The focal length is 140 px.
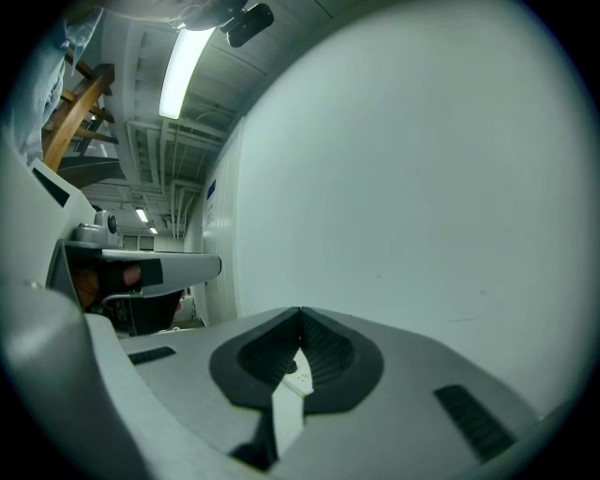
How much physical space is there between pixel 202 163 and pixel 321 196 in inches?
69.82

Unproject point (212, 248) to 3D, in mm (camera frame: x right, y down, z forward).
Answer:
(-664, 83, 956)

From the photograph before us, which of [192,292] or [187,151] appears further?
[192,292]

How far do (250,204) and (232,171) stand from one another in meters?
0.396

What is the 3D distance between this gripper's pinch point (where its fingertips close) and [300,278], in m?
0.256

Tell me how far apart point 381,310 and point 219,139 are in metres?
1.678

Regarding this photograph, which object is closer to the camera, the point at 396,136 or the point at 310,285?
the point at 396,136

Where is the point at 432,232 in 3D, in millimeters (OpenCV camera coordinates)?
(199, -7, 170)

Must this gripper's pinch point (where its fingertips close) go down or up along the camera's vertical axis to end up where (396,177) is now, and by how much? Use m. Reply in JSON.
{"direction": "up", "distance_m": 0.157}

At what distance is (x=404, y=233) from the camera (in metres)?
0.201

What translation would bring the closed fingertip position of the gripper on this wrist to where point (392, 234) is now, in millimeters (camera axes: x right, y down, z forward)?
(159, -58, 108)

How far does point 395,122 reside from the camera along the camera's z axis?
7.88 inches

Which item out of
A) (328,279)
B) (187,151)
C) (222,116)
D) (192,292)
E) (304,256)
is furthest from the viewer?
(192,292)

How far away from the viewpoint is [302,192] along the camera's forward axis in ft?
1.190

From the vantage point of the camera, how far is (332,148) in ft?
0.990

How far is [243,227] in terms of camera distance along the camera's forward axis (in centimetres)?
60.5

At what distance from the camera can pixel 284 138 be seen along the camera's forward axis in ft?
1.426

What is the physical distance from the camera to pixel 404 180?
0.199m

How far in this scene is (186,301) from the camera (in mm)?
2014

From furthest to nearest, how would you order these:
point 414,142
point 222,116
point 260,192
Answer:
point 222,116 > point 260,192 > point 414,142

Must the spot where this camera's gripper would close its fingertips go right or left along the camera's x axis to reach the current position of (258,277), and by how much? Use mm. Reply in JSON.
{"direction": "left", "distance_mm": 153}

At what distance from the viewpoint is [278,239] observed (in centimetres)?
42.4

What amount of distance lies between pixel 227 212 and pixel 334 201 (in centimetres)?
67.8

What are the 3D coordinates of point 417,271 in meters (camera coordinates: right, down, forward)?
(0.181, 0.053, 0.183)

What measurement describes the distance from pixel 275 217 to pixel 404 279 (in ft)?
1.228

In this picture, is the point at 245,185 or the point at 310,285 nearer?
the point at 310,285

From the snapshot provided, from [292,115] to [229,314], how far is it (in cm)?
101.8
